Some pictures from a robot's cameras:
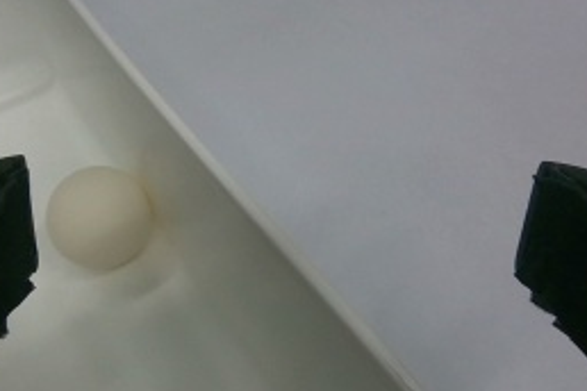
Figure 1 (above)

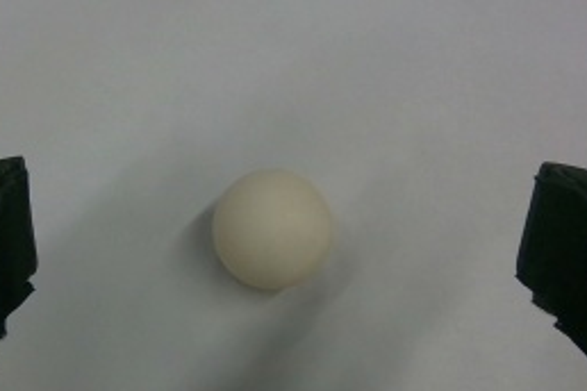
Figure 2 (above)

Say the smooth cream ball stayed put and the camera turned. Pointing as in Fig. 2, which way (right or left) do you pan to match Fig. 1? right
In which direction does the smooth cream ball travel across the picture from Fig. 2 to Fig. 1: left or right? left
